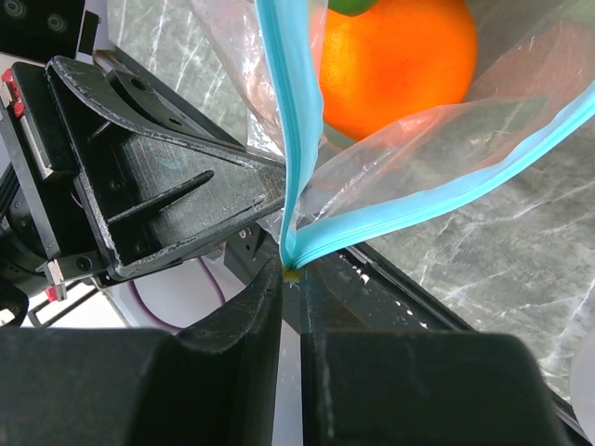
- Okay, the spot at (15, 183) versus the spot at (535, 251): which one's closer to the camera?
- the spot at (15, 183)
- the spot at (196, 299) further from lens than the spot at (143, 257)
Write 1 for yes and 0 for no.
- 1
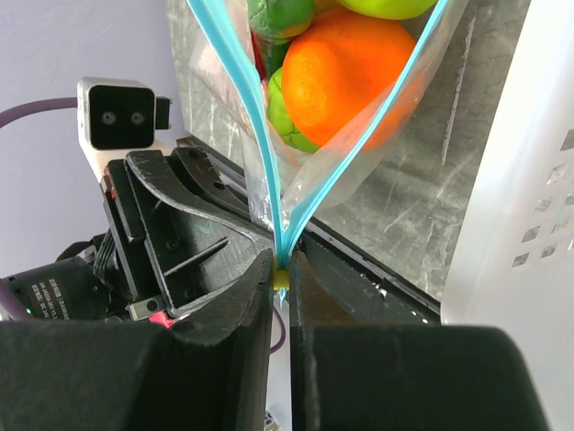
- Okay, the spot at (9, 303) versus the spot at (368, 82): which one's closer to the camera?
- the spot at (368, 82)
- the spot at (58, 265) further from lens than the spot at (69, 146)
Write 1 for yes and 0 for no.
- 0
